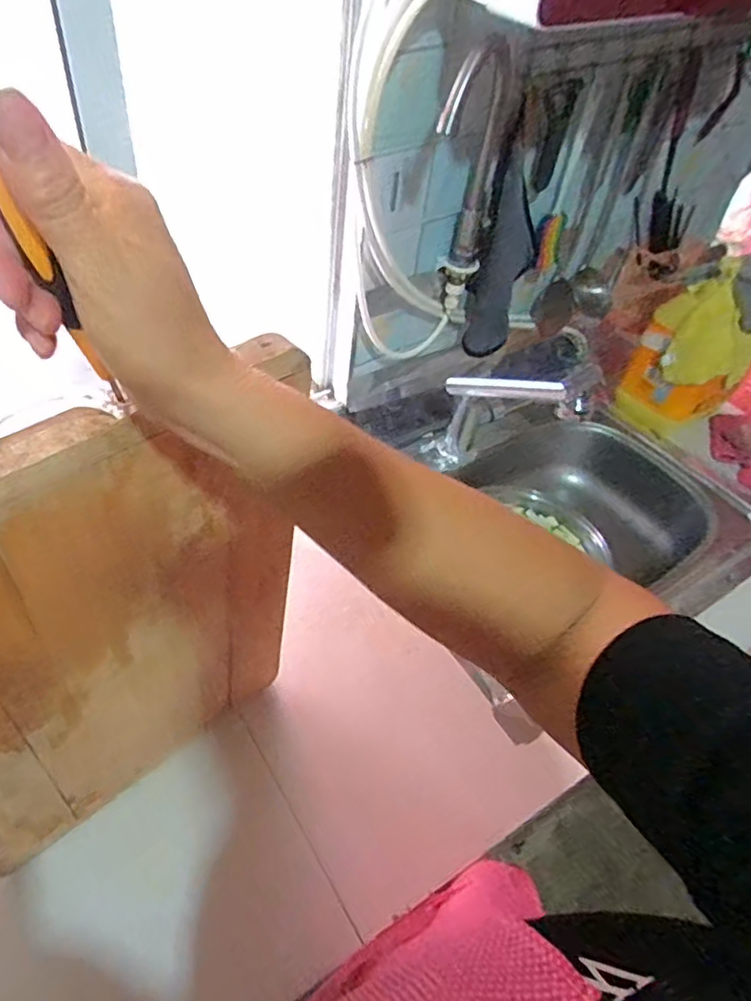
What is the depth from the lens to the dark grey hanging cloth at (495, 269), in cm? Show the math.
Opposite edges: (522, 169), (465, 352)
True size across the view ≈ 29.7 cm
Size in pixels = √((522 − 465)² + (352 − 169)²) = 192 px
Focal length ≈ 600 px
Depth = focal length × true size / size in pixels = 600 × 29.7 / 192 = 92.8 cm
